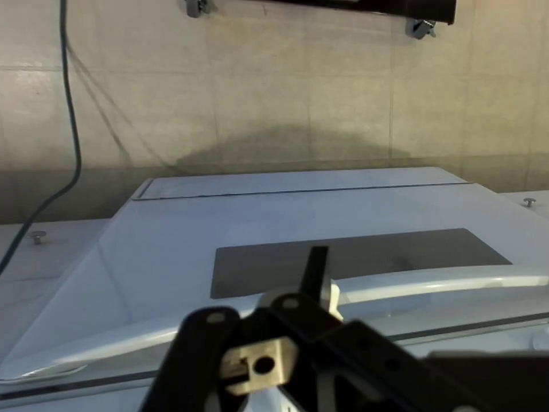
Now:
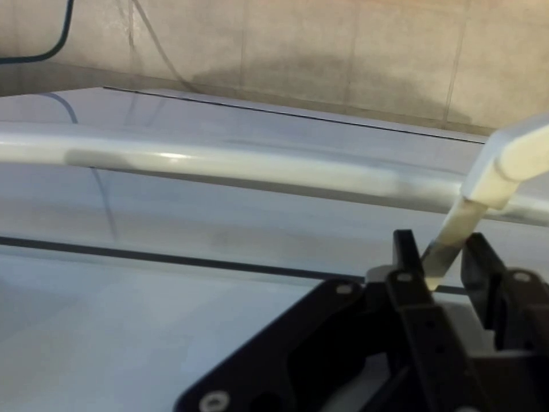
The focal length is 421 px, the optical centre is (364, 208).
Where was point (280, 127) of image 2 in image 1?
[293, 212]
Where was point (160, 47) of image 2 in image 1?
[144, 142]
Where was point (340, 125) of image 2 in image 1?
[327, 195]
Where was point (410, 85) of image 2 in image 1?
[359, 136]
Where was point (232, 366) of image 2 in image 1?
on the gripper
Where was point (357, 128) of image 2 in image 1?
[340, 194]
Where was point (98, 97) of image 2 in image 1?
[146, 215]
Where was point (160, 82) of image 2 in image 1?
[149, 170]
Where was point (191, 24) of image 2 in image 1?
[169, 118]
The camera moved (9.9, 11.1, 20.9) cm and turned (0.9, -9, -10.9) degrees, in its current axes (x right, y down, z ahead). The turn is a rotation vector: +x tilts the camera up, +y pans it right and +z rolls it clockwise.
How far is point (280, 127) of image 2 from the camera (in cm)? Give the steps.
Same point in image 1: (293, 212)
Lens distortion: small
With the camera's turn undone = (293, 212) rotated by (-0.9, 9, 10.9) degrees = (359, 211)
Shift in y = 211 - 127 = 84 px
Pixels from centre = 211 - 208 = 3 px
Depth = (focal length · move down - pixels from centre · move ahead) / shift = (421 · 11.1 - 3 · 20.9) / 84 = (4673.1 - 62.7) / 84 = 4610.4 / 84 = 54.9 cm
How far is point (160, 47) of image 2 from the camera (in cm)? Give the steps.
Same point in image 1: (144, 142)
Lens distortion: small
With the camera's turn undone = (144, 142) rotated by (-0.9, 9, 10.9) degrees = (237, 121)
Shift in x = 237 - 160 = 77 px
Pixels from centre = 237 - 364 = -127 px
Depth = (focal length · move right - pixels from centre · move ahead) / shift = (421 · 9.9 - (-127) · 20.9) / 77 = (4167.9 - (-2654.3)) / 77 = 6822.2 / 77 = 88.6 cm
